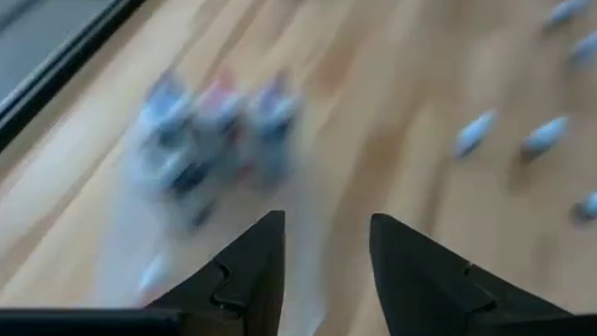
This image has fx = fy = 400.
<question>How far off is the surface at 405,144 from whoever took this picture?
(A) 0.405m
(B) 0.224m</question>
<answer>A</answer>
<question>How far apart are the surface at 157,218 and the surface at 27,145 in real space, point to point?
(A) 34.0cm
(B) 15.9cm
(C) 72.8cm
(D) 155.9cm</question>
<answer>B</answer>
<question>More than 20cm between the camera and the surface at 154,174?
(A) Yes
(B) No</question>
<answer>A</answer>
